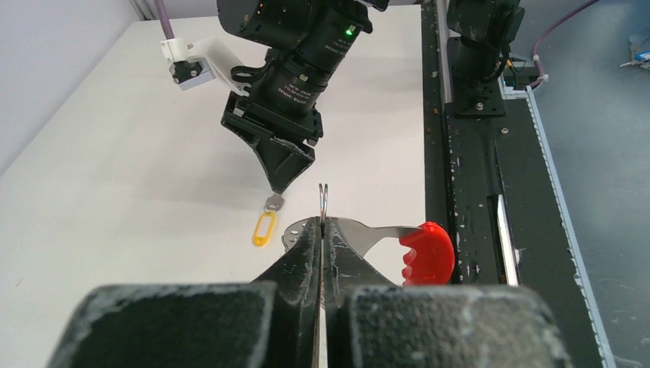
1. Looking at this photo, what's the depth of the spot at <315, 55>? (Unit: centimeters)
28.8 cm
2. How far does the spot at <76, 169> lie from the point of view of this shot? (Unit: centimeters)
54.5 cm
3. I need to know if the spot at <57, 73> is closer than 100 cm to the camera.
yes
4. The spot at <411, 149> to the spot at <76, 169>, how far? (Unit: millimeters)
546 mm
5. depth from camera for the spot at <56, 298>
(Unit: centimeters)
41.4 cm
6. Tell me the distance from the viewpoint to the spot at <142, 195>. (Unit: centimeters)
49.4 cm
